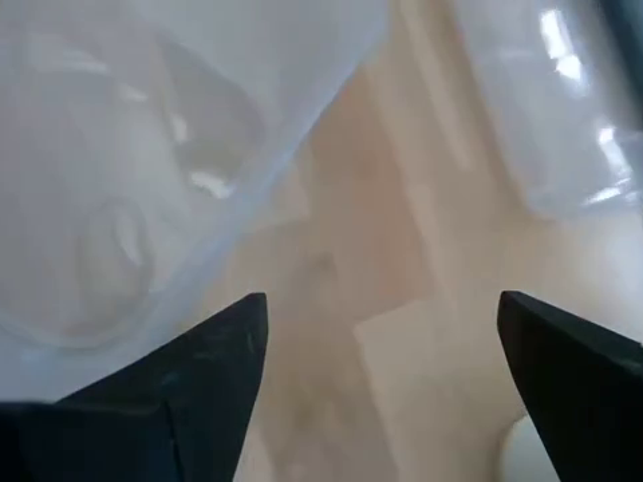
[request] Range to the spot at pixel (436, 277) (centimetres)? Return JSON.
[reply] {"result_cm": 20.1}
[request] What is the distance between the spot at pixel (422, 450) and the bare table at (369, 308), measured point to point (centimetres)? Return JSON.
[reply] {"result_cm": 6.4}
[request] Does the camera see the spot at pixel (571, 78) at a greater distance than the bare table at (369, 308)? Return JSON.
[reply] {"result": true}
[request] Estimate the distance between the camera and the spot at pixel (260, 399). I need it in centimetres. Return JSON.
[reply] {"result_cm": 16.4}
[request] So is the spot at pixel (343, 271) further from the camera than 40 cm, would you say? Return JSON.
[reply] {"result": false}
[request] depth check: the spot at pixel (493, 221) beyond the spot at pixel (185, 62)? Return JSON.
[reply] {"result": true}
[request] How far is the spot at pixel (422, 450) from me, looking through this camera (centimetres)? Return JSON.
[reply] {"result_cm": 18.2}
[request] How far is the spot at pixel (185, 62) from the spot at pixel (493, 221) (centimetres)? Return JSON.
[reply] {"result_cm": 16.3}
